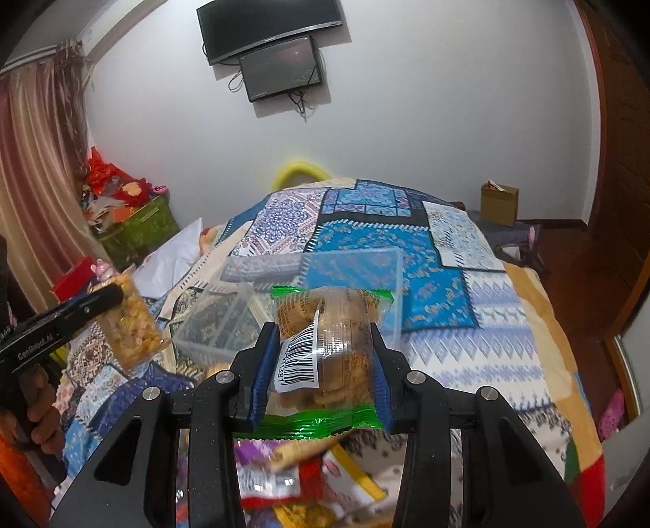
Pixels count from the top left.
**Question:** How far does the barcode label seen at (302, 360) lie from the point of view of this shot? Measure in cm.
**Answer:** 9.6 centimetres.

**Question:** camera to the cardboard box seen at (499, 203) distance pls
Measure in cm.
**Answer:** 94.2 centimetres.

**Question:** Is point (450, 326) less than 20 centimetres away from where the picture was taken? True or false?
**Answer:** False.

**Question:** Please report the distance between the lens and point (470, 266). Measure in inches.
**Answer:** 13.3 inches.

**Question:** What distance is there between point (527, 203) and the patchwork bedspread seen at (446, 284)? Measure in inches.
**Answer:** 59.5 inches.

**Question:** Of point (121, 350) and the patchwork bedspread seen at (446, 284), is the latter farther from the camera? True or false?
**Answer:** True.

